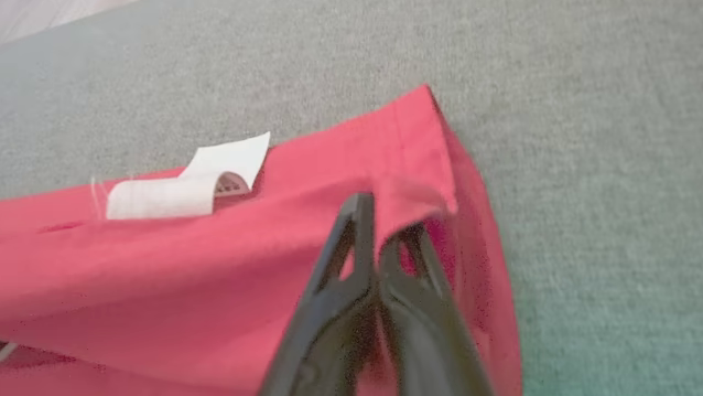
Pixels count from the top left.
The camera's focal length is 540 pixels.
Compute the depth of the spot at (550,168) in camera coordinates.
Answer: Close to 15.4 cm.
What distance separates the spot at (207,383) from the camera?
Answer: Its depth is about 13.3 cm.
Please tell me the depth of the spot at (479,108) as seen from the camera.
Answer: About 17.5 cm from the camera.
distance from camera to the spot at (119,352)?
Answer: Somewhere near 14.2 cm.
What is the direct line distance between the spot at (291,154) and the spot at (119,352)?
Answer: roughly 7.1 cm
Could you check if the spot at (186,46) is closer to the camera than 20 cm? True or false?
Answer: False
